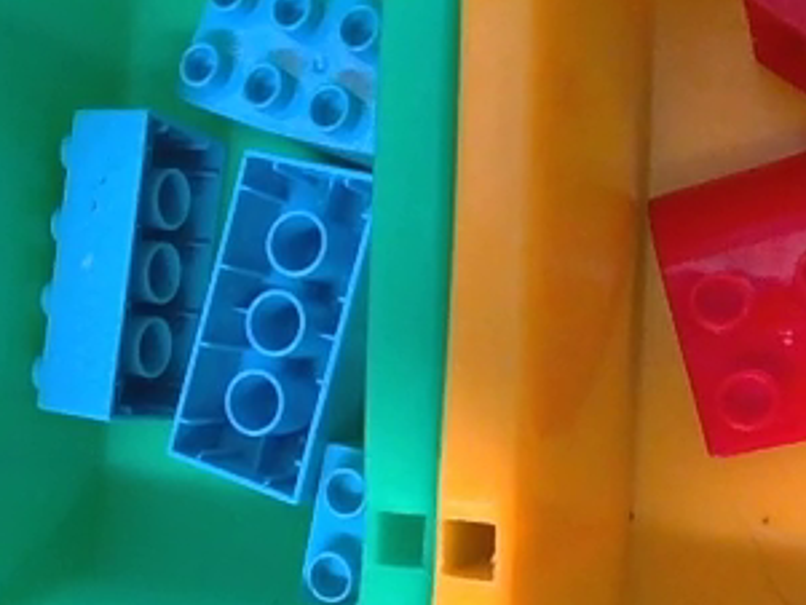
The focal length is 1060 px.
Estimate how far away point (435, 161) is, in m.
0.134
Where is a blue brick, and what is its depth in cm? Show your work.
Position in the image: (140, 207)
Edges: (109, 418), (149, 113)
Size in the image = √((149 − 109)² + (418 − 113)²) = 308 px
Physical size ≈ 6.2 cm
Distance from the camera = focal length × physical size ÷ size in the image = 1060 × 6.2 ÷ 308 = 21.3 cm
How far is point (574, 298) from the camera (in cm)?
14.4
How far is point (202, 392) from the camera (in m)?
0.213
